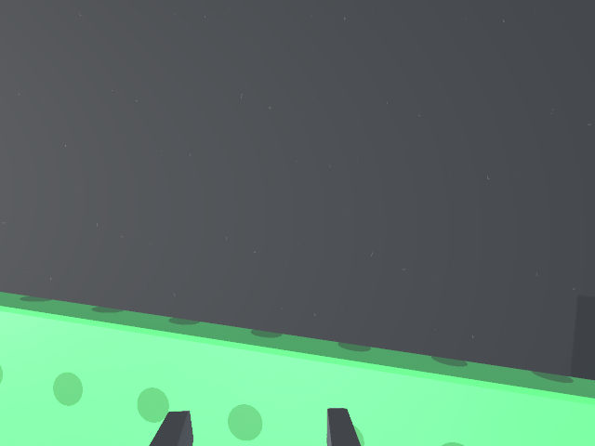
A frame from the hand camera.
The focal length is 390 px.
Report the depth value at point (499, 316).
94.1 centimeters
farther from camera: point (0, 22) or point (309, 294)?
point (0, 22)
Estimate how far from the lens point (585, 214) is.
91.8 centimeters
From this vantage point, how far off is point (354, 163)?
100.7 centimeters
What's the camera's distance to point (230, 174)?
106.0 centimeters
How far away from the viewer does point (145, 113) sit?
110.6 centimeters
